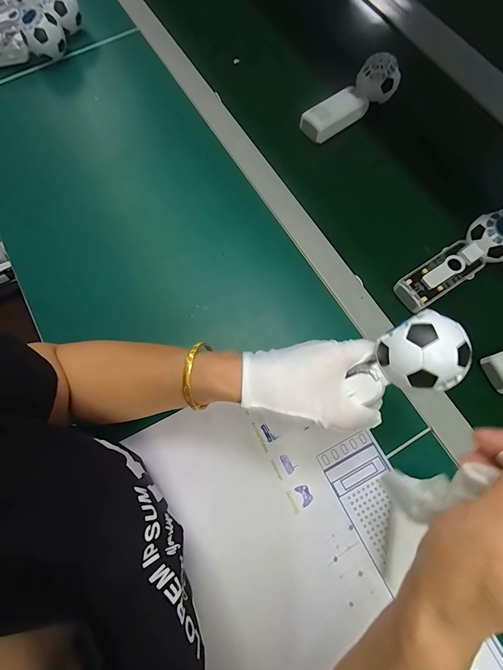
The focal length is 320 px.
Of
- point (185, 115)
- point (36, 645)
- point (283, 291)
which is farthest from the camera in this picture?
point (283, 291)

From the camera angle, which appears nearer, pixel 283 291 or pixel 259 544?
pixel 259 544

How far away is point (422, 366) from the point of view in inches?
8.85

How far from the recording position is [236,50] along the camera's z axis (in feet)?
4.250

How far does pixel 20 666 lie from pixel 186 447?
0.222 metres

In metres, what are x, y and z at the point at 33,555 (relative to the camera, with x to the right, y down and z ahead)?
(-0.106, 0.108, 0.158)

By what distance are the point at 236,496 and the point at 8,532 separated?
0.233m

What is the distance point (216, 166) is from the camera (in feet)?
2.370

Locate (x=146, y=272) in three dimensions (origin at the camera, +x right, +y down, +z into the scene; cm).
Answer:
(-18.4, -11.0, 56.8)

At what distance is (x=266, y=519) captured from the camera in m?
0.342

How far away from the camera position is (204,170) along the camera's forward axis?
71.4 cm

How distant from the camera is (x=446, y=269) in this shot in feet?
1.303

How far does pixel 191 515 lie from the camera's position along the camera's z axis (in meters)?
0.340

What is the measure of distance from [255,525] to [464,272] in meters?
0.381

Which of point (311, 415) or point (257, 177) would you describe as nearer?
point (311, 415)

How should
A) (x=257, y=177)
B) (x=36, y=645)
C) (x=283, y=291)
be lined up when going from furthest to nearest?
(x=257, y=177) > (x=283, y=291) > (x=36, y=645)

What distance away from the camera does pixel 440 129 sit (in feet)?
2.077

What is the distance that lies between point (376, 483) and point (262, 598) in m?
0.163

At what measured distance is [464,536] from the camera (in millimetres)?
160

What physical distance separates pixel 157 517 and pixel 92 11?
2.641ft

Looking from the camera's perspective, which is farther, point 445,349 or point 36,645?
point 445,349

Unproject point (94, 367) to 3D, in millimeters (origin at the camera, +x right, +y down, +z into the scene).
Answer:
(-143, 30, 296)

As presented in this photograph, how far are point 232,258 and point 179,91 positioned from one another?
36.8 cm
